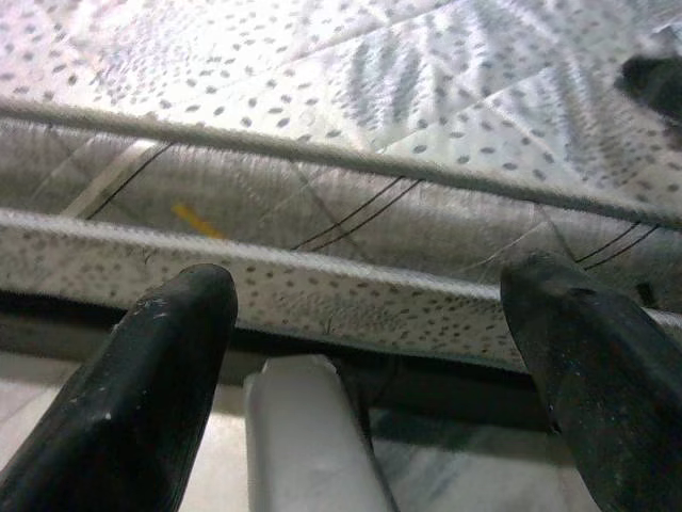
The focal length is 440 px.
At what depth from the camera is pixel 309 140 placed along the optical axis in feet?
0.843

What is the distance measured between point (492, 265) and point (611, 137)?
0.118m

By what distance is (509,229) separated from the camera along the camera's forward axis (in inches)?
10.02

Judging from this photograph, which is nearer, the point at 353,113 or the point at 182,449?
the point at 182,449

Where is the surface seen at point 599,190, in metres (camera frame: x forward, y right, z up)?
(0.257, 0.153, 0.040)

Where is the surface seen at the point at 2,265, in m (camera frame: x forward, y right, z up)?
(0.347, -0.274, -0.006)

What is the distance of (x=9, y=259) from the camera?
13.18 inches

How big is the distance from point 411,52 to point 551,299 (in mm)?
273

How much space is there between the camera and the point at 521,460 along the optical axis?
1.817 feet

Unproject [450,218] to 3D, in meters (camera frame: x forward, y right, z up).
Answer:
(0.255, 0.063, 0.023)

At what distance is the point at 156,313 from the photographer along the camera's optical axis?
70 mm

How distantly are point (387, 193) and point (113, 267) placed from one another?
0.703 ft

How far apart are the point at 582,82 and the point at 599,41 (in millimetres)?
59

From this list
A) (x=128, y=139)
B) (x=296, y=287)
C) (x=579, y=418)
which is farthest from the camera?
(x=296, y=287)

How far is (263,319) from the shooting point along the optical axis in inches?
14.89

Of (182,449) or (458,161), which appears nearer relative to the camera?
(182,449)

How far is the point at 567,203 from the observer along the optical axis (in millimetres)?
252

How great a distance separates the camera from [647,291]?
0.883 feet

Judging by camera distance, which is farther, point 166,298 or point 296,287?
point 296,287

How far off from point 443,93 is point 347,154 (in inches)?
3.39

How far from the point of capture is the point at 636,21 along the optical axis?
0.351 m

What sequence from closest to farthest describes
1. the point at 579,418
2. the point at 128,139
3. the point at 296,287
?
the point at 579,418
the point at 128,139
the point at 296,287

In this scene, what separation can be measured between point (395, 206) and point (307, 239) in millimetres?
59
